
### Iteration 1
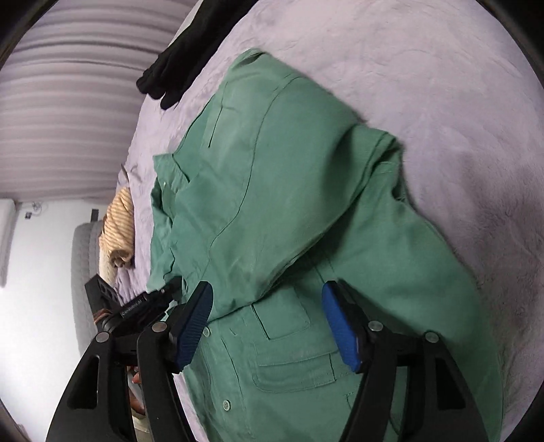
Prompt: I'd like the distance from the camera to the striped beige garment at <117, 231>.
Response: About 0.746 m.

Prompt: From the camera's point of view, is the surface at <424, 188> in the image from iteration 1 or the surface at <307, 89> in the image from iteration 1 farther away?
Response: The surface at <307, 89> in the image from iteration 1.

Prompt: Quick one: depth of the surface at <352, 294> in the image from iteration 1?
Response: About 0.111 m.


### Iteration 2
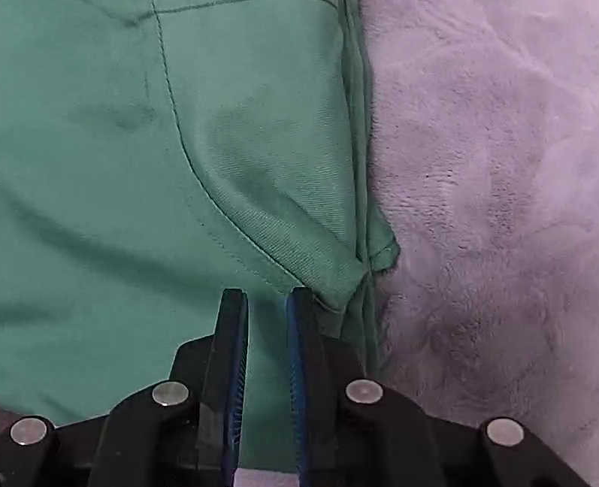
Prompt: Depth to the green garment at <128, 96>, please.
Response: About 0.153 m.

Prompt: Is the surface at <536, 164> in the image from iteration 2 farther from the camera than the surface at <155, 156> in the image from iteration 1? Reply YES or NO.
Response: NO.

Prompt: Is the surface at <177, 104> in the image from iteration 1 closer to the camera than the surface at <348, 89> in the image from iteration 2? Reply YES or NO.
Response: NO.

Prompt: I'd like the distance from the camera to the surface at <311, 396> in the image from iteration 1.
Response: About 0.116 m.

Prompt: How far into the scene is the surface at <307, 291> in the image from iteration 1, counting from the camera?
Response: About 0.137 m.

